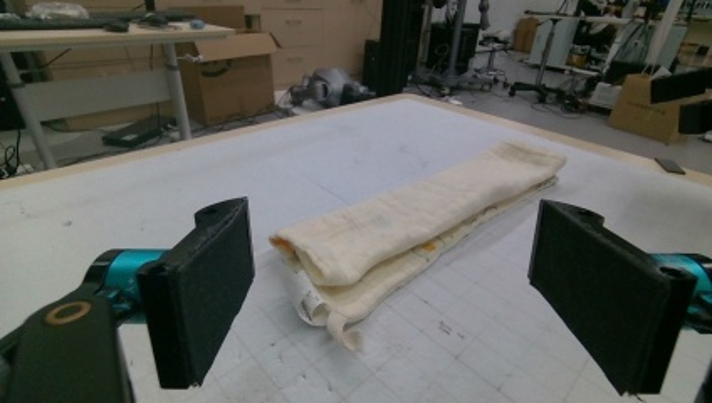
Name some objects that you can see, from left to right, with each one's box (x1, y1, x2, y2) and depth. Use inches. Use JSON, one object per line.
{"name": "white desk", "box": [0, 96, 712, 403], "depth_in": 8.3}
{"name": "white desk", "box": [0, 24, 233, 170], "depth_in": 57.1}
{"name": "black keyboard", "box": [0, 10, 195, 32], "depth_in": 51.4}
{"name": "cardboard box", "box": [178, 7, 277, 126], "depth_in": 91.2}
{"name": "folded cream towel", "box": [270, 141, 566, 349], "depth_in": 8.9}
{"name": "office chair", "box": [475, 39, 509, 84], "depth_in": 144.7}
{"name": "cardboard box", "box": [512, 17, 539, 54], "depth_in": 145.6}
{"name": "cardboard box", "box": [608, 74, 709, 144], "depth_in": 101.3}
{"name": "black smartphone", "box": [655, 158, 685, 175], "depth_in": 18.9}

